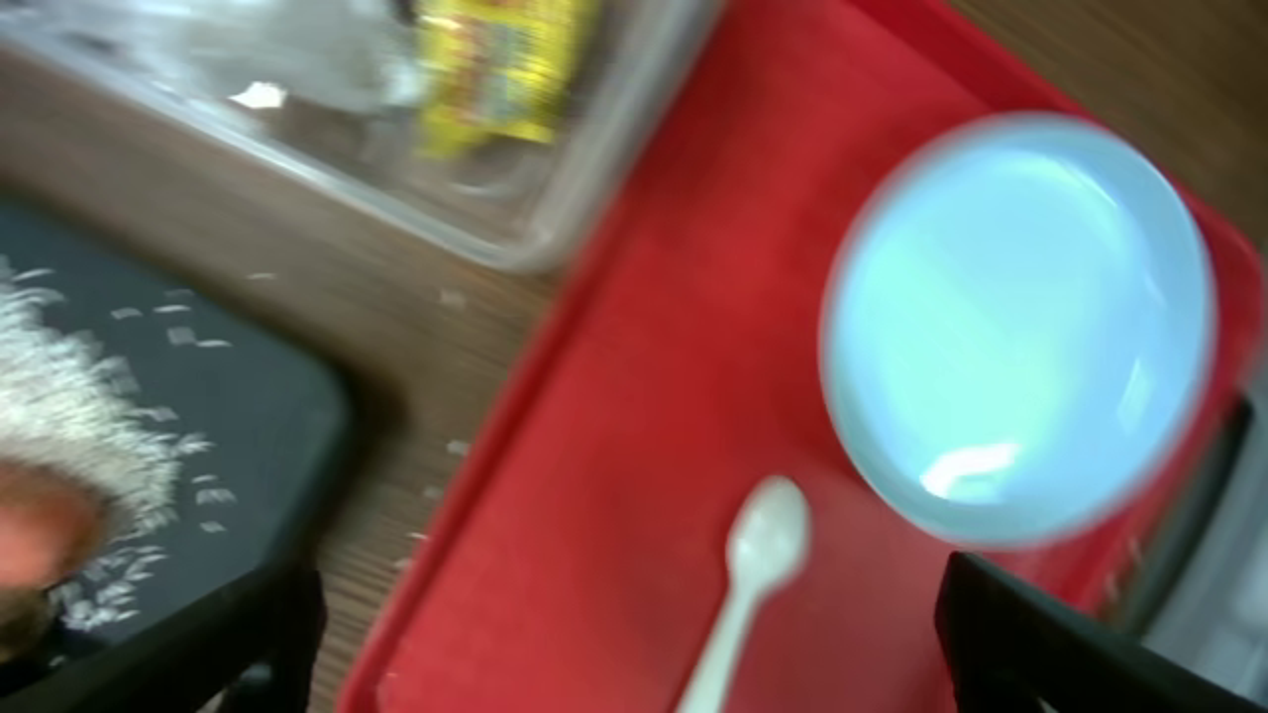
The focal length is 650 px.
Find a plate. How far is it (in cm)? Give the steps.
Position in the image: (1019, 335)
Edges: (886, 500), (1146, 160)
Apparent size = sqrt((1146 - 886)^2 + (500 - 160)^2) = 428 px
Actual size: about 18.6 cm
Depth = focal length * actual size / apparent size = 650 * 18.6 / 428 = 28.2 cm
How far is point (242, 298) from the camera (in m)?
0.254
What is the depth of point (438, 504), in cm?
27.5
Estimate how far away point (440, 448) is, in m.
0.273
